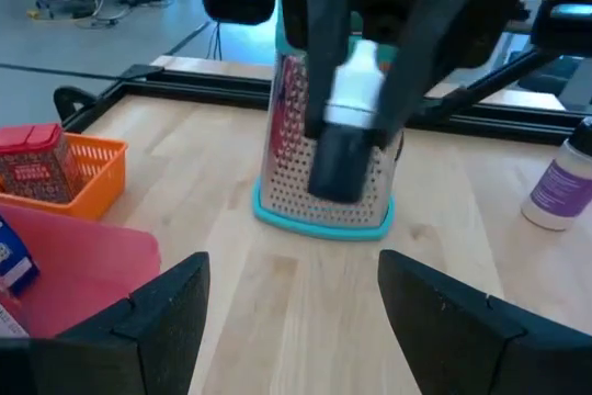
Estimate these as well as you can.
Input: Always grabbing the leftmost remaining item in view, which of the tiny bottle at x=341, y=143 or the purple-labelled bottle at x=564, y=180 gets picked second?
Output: The purple-labelled bottle.
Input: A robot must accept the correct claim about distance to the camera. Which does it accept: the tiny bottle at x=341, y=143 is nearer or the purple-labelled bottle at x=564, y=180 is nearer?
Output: The tiny bottle is nearer.
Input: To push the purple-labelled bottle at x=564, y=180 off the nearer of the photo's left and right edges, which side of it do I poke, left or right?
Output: Left.
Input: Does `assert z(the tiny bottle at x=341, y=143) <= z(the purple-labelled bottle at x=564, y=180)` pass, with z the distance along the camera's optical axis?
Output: Yes.
